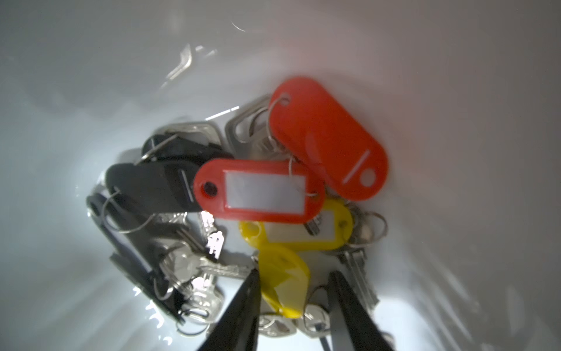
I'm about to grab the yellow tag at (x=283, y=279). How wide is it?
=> 0.022 m
